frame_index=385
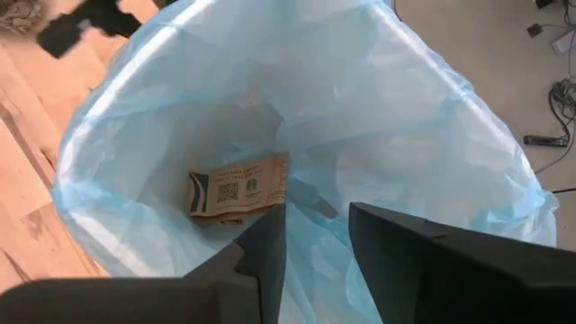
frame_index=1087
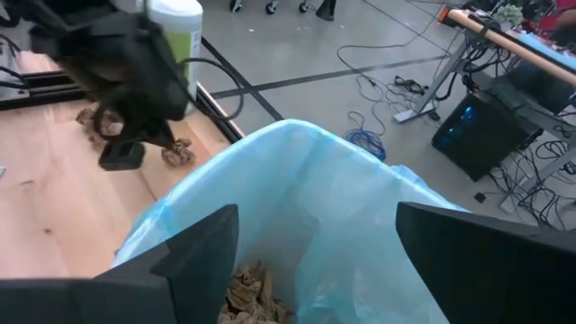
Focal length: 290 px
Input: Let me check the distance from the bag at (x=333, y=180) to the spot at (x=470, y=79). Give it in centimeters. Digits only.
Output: 244.3
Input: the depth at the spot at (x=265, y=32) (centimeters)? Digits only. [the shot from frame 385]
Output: 16.8
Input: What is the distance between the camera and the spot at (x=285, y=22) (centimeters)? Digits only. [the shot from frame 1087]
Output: 330.4
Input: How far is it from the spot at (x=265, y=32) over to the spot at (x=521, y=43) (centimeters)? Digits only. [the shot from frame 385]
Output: 212.3
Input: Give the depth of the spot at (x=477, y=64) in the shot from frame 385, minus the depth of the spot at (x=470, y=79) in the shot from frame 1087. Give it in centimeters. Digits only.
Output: -60.6
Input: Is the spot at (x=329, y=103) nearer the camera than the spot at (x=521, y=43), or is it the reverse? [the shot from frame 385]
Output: spot at (x=329, y=103)
